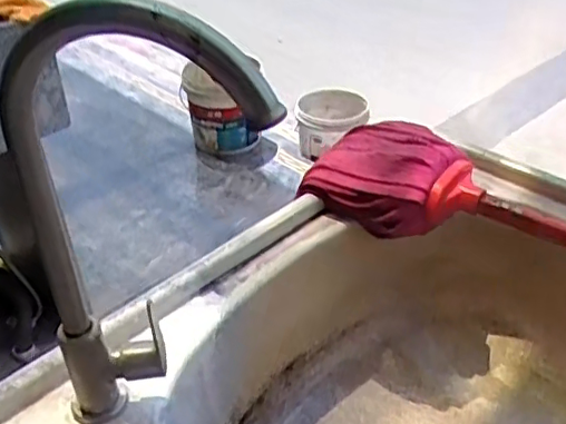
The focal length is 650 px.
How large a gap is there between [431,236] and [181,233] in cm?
136.1

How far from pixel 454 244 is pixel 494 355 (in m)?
0.147

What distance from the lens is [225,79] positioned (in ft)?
0.960

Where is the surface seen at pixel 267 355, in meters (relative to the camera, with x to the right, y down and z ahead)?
(-0.015, 0.145, 0.658)

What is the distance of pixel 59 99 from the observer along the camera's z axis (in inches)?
51.40

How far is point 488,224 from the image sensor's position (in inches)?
26.15

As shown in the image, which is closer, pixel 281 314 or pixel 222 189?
pixel 281 314

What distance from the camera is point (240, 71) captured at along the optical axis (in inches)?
11.52

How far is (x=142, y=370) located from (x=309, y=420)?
0.281 meters

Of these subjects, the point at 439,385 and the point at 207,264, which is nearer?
the point at 207,264

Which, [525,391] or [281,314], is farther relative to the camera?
[525,391]

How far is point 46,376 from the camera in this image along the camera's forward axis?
0.499 metres

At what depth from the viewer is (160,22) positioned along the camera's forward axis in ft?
0.937

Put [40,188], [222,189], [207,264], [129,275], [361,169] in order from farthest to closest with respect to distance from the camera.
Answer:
[222,189] → [129,275] → [361,169] → [207,264] → [40,188]

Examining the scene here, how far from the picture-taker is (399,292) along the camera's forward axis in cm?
76.0

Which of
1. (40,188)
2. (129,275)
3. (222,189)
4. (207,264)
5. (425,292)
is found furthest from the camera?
(222,189)

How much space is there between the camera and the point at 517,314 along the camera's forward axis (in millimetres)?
747

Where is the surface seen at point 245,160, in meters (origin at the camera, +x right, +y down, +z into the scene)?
(-0.137, -0.188, 2.374)

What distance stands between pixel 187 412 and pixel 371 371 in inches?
10.54

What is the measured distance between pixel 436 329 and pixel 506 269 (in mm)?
112

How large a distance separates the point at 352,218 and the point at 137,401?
0.295 metres

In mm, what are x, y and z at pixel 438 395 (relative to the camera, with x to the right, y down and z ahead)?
(171, 202, 718)

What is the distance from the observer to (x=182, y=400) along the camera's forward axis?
525mm
